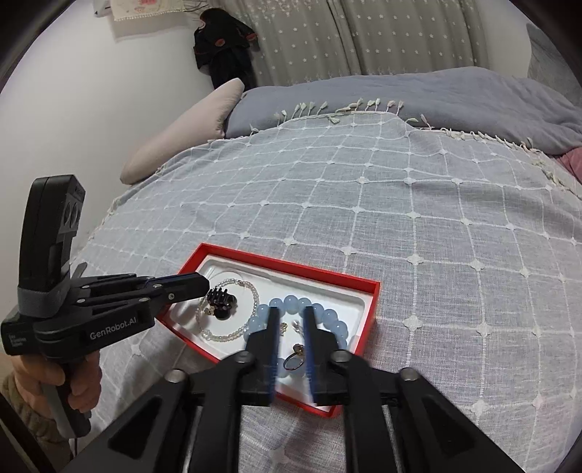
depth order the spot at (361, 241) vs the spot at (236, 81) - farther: The spot at (236, 81).
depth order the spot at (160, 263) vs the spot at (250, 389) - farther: The spot at (160, 263).
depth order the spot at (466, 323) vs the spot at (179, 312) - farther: The spot at (179, 312).
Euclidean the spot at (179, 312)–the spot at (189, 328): 0.9 inches.
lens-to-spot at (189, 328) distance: 6.9 inches.
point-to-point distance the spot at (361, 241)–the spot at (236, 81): 39.9 inches.
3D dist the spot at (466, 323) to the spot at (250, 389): 7.3 inches.
